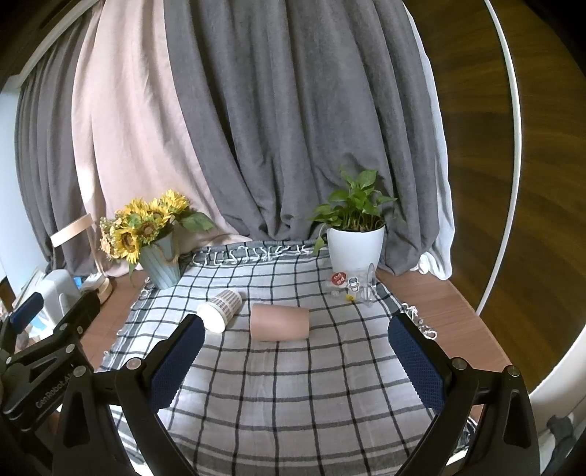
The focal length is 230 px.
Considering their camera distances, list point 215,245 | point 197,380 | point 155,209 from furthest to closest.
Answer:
point 215,245 → point 155,209 → point 197,380

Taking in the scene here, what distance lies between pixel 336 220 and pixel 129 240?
504 mm

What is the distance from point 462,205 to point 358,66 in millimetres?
418

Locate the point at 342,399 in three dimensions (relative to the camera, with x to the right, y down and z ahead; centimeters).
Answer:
(7.3, 22.9, 28.8)

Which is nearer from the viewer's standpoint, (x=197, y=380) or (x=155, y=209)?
(x=197, y=380)

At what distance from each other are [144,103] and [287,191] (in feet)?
1.67

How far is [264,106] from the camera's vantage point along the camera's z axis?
51.2cm

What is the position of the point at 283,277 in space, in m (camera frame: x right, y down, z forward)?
(-0.034, 0.070, 0.604)

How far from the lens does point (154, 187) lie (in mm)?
594

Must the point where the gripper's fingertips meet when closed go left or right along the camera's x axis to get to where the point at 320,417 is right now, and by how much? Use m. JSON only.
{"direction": "right", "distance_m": 0.035}

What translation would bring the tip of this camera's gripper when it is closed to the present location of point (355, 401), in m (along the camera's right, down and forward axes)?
(0.090, 0.194, 0.152)

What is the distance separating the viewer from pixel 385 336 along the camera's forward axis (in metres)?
0.39

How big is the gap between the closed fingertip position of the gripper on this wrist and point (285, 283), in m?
0.46

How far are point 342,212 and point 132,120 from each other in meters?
0.68

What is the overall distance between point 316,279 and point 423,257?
30.5cm

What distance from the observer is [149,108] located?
1.444ft

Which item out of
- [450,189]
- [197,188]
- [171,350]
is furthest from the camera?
[197,188]

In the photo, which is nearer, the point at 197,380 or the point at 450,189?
the point at 197,380

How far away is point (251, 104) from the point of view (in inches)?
19.19

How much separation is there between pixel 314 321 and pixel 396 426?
0.883ft

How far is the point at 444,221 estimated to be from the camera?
0.50m

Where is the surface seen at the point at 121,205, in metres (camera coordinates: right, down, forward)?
(-0.569, -0.150, 0.559)

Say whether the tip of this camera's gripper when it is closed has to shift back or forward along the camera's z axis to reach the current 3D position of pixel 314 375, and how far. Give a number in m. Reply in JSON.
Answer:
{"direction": "forward", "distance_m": 0.207}

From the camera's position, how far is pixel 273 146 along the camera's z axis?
56.5cm

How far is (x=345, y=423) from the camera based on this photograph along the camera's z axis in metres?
0.25

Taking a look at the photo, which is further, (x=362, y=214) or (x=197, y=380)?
(x=362, y=214)

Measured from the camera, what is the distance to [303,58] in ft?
1.47
